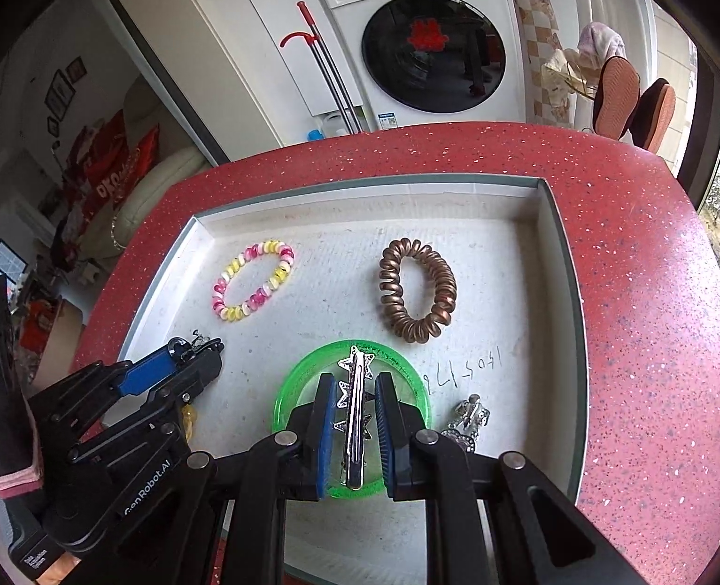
Which is farther from the spot the photo was taken from, the point at (552, 442) or the point at (363, 324)? Answer in a sentence.
Answer: When the point at (552, 442) and the point at (363, 324) are compared by camera distance, the farther is the point at (363, 324).
Which sits further from the lens, the point at (386, 111) or the point at (367, 515)? Answer in a sentence.
Answer: Between the point at (367, 515) and the point at (386, 111), the one lying at greater depth is the point at (386, 111).
Depth estimate for the point at (537, 190), please. Give it in inches. Answer in a sentence.
Answer: Seen from the camera, the point at (537, 190) lies at a depth of 5.5 inches.
